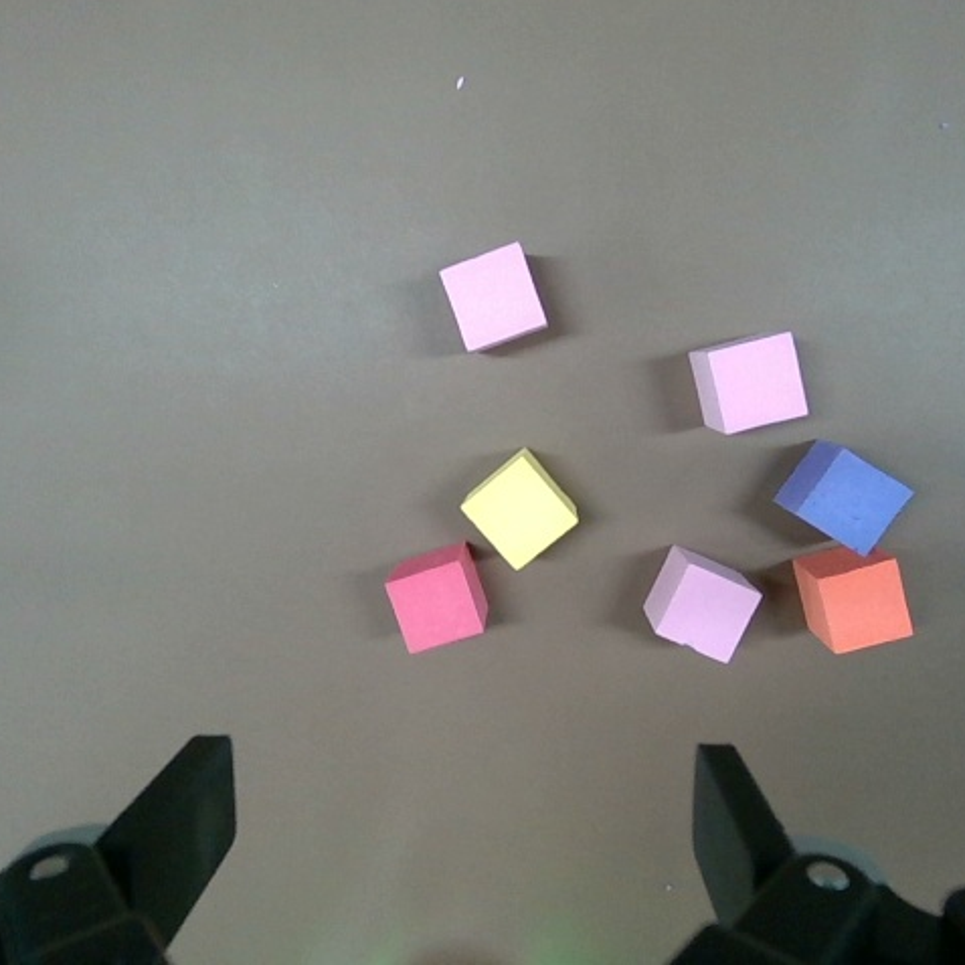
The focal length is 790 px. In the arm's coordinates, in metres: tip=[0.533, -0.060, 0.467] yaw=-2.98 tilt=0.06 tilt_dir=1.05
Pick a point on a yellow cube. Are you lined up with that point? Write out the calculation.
Yellow cube: at (518, 508)
Spot straight below the gripper: (520, 498)
Gap right in the image ≈ -0.001 m
Gap up in the image ≈ -0.007 m
Image right, in the arm's axes = (cos(yaw), sin(yaw)) = (cos(-2.98), sin(-2.98)) = (-0.987, -0.161)
Image up, in the arm's axes = (-sin(yaw), cos(yaw)) = (0.161, -0.987)
Move = gap right · image right + gap up · image up = -0.001 · (-0.987, -0.161) + (-0.007) · (0.161, -0.987) = (0.000, 0.007) m
Goal = tip + move = (0.533, -0.060) + (0.000, 0.007) = (0.533, -0.053) m
Distance to move = √(0.000² + 0.007²) = 0.007 m
Lined up (within 0.02 m)? 0.007 < 0.02, so yes
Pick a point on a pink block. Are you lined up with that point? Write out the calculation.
Pink block: at (492, 288)
Spot straight below the gripper: (520, 498)
Gap right in the image ≈ -0.017 m
Gap up in the image ≈ 0.151 m
Image right, in the arm's axes = (cos(yaw), sin(yaw)) = (cos(-2.98), sin(-2.98)) = (-0.987, -0.161)
Image up, in the arm's axes = (-sin(yaw), cos(yaw)) = (0.161, -0.987)
Move = gap right · image right + gap up · image up = -0.017 · (-0.987, -0.161) + 0.151 · (0.161, -0.987) = (0.041, -0.146) m
Goal = tip + move = (0.533, -0.060) + (0.041, -0.146) = (0.574, -0.206) m
Distance to move = √(0.041² + (-0.146)²) = 0.152 m
Lined up (within 0.02 m)? 0.152 ≥ 0.02, so no
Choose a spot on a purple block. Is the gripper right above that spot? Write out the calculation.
Purple block: at (703, 601)
Spot straight below the gripper: (520, 498)
Gap right in the image ≈ 0.134 m
Gap up in the image ≈ -0.079 m
Image right, in the arm's axes = (cos(yaw), sin(yaw)) = (cos(-2.98), sin(-2.98)) = (-0.987, -0.161)
Image up, in the arm's axes = (-sin(yaw), cos(yaw)) = (0.161, -0.987)
Move = gap right · image right + gap up · image up = 0.134 · (-0.987, -0.161) + (-0.079) · (0.161, -0.987) = (-0.145, 0.056) m
Goal = tip + move = (0.533, -0.060) + (-0.145, 0.056) = (0.388, -0.004) m
Distance to move = √((-0.145)² + 0.056²) = 0.155 m
Lined up (within 0.02 m)? 0.155 ≥ 0.02, so no
